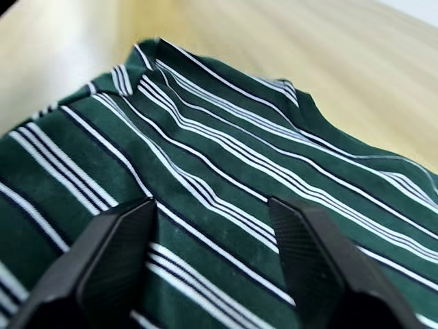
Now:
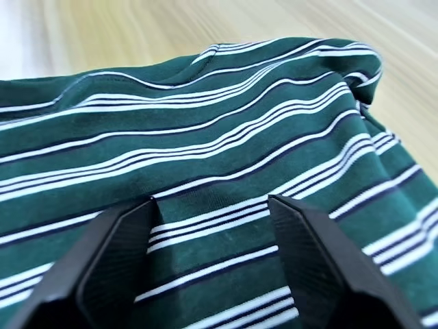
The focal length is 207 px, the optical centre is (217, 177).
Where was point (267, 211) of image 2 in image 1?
moved
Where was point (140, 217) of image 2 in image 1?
on the gripper
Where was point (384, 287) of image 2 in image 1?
on the gripper
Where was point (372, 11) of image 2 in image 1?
out of view
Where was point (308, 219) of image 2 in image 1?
on the gripper
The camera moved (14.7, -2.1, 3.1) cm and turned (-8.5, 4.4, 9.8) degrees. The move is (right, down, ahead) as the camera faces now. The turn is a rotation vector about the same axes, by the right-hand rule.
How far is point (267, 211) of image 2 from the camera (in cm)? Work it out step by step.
In image 1: it moved, so can't triangulate
Depth by eye: about 9.9 cm
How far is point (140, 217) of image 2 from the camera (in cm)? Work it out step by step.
In image 1: it moves with the camera, so can't triangulate
Depth by eye: about 8.4 cm
